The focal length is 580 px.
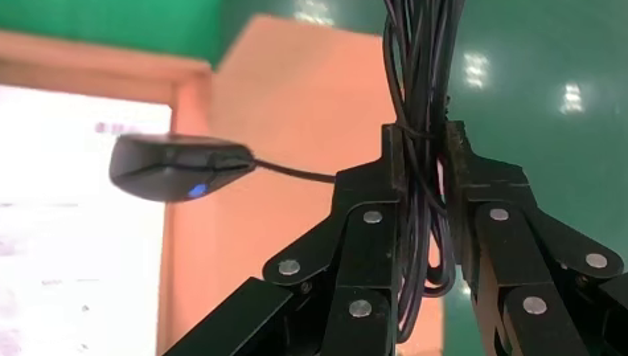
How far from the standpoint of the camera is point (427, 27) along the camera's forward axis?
0.456 feet

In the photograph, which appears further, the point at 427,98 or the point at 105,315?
the point at 105,315

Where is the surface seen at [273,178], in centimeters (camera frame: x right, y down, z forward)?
(-2.8, -0.1, 42.4)

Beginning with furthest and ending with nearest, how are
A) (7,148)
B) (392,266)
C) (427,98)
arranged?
(7,148), (427,98), (392,266)

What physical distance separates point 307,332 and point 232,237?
0.31 m

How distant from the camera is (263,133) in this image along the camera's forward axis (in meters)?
0.42

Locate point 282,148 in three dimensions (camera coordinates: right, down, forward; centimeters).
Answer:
(-2.2, -2.2, 42.7)

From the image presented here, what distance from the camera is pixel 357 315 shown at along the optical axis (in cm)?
8.9

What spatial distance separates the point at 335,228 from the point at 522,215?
3.7 centimetres

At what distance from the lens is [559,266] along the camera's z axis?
9.8 cm

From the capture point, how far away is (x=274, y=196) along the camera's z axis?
1.387 ft

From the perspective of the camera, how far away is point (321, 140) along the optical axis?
447 mm

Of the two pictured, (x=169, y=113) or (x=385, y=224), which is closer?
(x=385, y=224)

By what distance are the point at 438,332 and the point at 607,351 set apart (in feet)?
1.45

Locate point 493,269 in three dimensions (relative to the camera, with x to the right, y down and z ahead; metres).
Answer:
(0.030, 0.015, 0.096)

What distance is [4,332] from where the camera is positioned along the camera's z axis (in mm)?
377

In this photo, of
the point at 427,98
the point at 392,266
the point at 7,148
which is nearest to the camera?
the point at 392,266

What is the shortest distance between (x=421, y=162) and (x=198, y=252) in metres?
0.28

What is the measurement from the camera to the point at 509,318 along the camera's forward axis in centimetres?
8.5

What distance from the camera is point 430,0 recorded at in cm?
13.7

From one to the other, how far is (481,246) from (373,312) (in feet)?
0.09

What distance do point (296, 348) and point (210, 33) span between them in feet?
1.27

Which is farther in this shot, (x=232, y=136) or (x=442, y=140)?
(x=232, y=136)
